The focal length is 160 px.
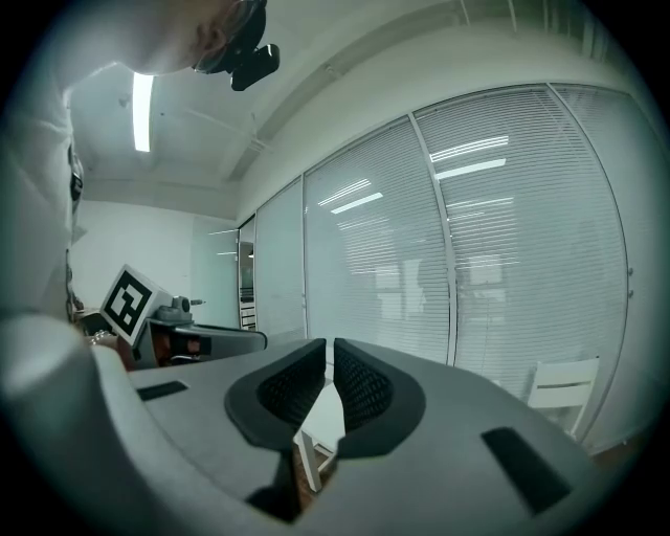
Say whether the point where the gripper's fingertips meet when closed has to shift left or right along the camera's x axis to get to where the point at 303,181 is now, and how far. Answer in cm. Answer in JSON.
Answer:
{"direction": "left", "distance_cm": 31.3}

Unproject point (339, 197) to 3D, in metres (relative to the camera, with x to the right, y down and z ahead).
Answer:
(0.030, -0.508, 1.139)

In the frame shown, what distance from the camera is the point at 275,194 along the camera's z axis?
5.861 ft

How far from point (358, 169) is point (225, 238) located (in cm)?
273.4

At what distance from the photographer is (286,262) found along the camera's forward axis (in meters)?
1.541

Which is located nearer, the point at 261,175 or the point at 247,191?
the point at 261,175

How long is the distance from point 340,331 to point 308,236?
0.819 metres

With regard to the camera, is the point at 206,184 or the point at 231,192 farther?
the point at 231,192

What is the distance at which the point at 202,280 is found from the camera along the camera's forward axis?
219.9 cm

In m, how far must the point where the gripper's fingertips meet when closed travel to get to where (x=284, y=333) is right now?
1.644

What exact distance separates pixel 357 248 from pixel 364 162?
627mm

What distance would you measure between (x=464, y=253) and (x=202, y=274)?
128.72 inches

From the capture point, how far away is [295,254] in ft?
4.732

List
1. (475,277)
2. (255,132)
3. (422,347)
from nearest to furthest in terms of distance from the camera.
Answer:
(475,277) < (422,347) < (255,132)

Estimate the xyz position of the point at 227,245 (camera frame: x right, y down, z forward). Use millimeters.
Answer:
(-2030, -359, 2628)

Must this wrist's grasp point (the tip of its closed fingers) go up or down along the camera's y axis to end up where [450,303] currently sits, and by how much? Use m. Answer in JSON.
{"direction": "down", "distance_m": 0.128}

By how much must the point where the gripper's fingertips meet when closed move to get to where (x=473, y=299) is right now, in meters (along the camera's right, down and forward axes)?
(0.646, 0.111, 0.480)

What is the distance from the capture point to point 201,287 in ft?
7.115

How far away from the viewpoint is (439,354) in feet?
2.190

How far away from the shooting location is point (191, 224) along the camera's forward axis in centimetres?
208.9

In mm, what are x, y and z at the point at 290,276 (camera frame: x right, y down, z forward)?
(-432, 118, 1477)

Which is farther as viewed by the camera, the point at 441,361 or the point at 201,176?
the point at 201,176

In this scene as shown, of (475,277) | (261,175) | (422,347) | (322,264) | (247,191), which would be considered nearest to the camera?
(475,277)

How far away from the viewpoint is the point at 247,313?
8.979 ft

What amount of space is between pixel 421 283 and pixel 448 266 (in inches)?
6.45

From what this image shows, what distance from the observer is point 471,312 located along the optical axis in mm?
587

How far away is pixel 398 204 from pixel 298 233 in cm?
91.7
